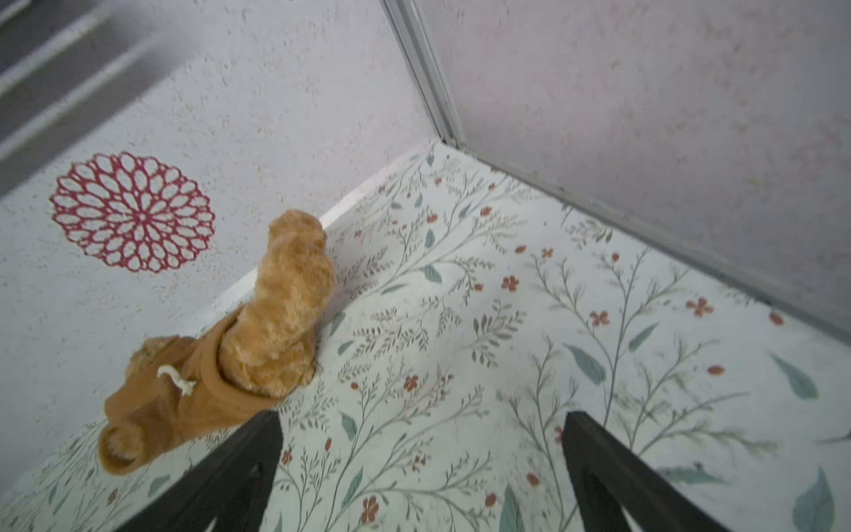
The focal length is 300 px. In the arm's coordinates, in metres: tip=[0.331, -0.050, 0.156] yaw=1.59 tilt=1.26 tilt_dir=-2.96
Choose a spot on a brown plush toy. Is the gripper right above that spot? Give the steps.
Brown plush toy: pixel (196, 386)
Where the gripper would land: (528, 496)
Error right in the picture ≈ -0.255 m
Error up in the picture ≈ 0.077 m
Picture right, in the arm's axes = (cos(yaw), sin(yaw)) = (cos(1.59), sin(1.59)) = (-0.019, 1.000)
Picture up, in the arm's axes = (-sin(yaw), cos(yaw)) = (-1.000, -0.019)
Move = error right * picture right + error up * picture up = -0.255 * (-0.019, 1.000) + 0.077 * (-1.000, -0.019) = (-0.072, -0.256) m
Target = tip + move = (0.331, -0.050) + (-0.072, -0.256) = (0.259, -0.306) m
Distance to move = sqrt((-0.072)^2 + (-0.256)^2) = 0.266 m
Lined up (within 0.02 m)? 0.266 >= 0.02, so no
